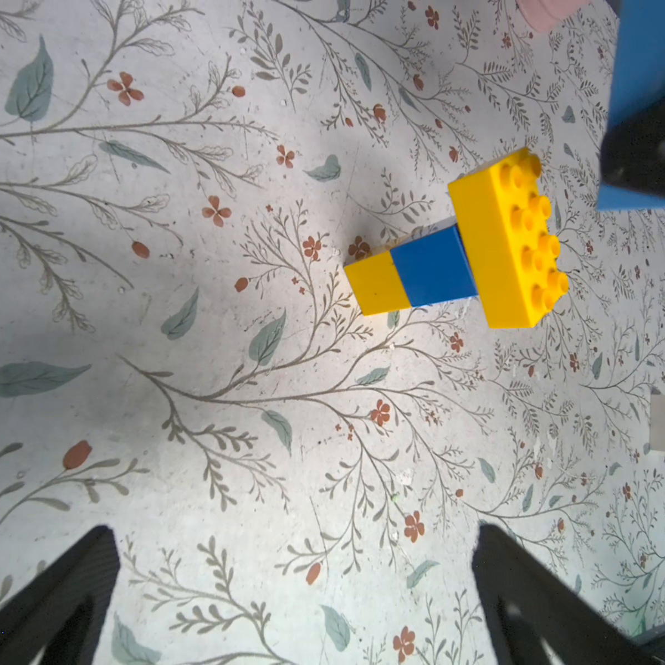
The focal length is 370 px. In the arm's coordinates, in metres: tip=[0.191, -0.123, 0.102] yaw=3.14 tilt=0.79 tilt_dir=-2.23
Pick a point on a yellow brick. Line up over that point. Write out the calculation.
Yellow brick: at (501, 211)
Going straight down, the gripper lands at: (189, 472)
Offset right in the picture ≈ 0.079 m
Offset up in the picture ≈ 0.095 m
Picture right, in the arm's axes = (cos(yaw), sin(yaw)) = (cos(3.14), sin(3.14)) = (-1.000, 0.002)
Picture up, in the arm's axes = (-sin(yaw), cos(yaw)) = (-0.002, -1.000)
Move = offset right × picture right + offset up × picture up = 0.079 × (-1.000, 0.002) + 0.095 × (-0.002, -1.000) = (-0.079, -0.095) m
New position = tip + move = (0.191, -0.123) + (-0.079, -0.095) = (0.112, -0.218) m
Length of the move = √((-0.079)² + (-0.095)²) = 0.124 m
Lined up already (within 0.02 m)? 0.124 ≥ 0.02, so no
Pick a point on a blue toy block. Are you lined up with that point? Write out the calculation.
Blue toy block: at (431, 261)
Going straight down, the gripper lands at: (189, 472)
Offset right in the picture ≈ 0.088 m
Offset up in the picture ≈ 0.089 m
Picture right, in the arm's axes = (cos(yaw), sin(yaw)) = (cos(3.14), sin(3.14)) = (-1.000, 0.002)
Picture up, in the arm's axes = (-sin(yaw), cos(yaw)) = (-0.002, -1.000)
Move = offset right × picture right + offset up × picture up = 0.088 × (-1.000, 0.002) + 0.089 × (-0.002, -1.000) = (-0.088, -0.089) m
New position = tip + move = (0.191, -0.123) + (-0.088, -0.089) = (0.103, -0.212) m
Length of the move = √((-0.088)² + (-0.089)²) = 0.125 m
Lined up (within 0.02 m)? 0.125 ≥ 0.02, so no
